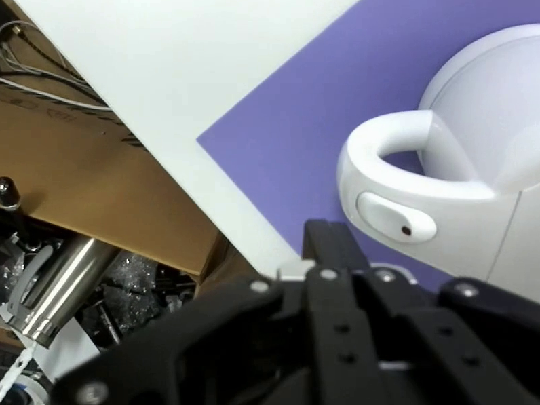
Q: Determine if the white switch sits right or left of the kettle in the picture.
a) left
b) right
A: a
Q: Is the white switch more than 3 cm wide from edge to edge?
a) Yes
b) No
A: b
